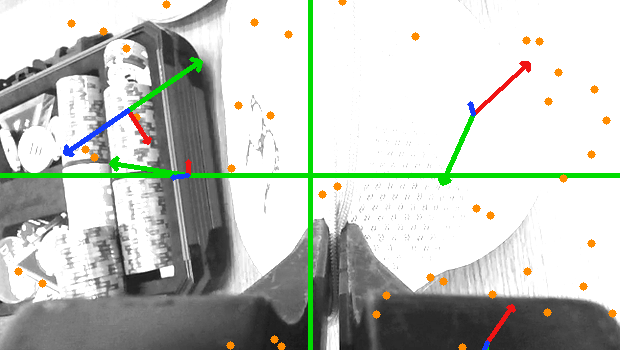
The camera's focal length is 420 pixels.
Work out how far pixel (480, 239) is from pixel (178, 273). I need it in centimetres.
~21.0 centimeters
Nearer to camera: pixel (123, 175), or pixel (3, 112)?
Pixel (123, 175)
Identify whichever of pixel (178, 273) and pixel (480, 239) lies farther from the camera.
Pixel (178, 273)
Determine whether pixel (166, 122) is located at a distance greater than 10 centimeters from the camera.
Yep
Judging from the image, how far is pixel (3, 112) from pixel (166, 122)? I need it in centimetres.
~20.5 centimeters
